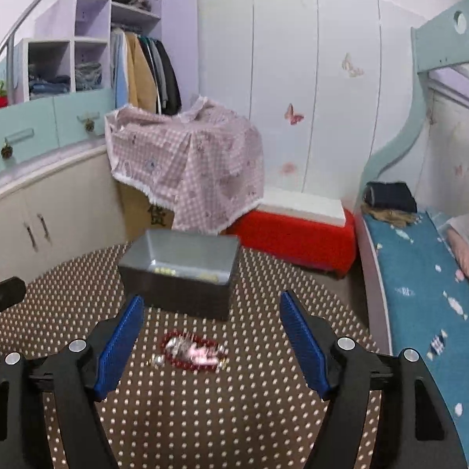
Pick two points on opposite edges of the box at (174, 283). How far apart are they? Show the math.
Actual size ≈ 11.7 cm
Opposite edges: (171, 312), (182, 231)
Size in pixels = √((182 - 171)² + (312 - 231)²) = 82 px
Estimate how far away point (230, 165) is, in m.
1.12
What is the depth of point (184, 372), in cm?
23.5
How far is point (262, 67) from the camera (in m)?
1.20
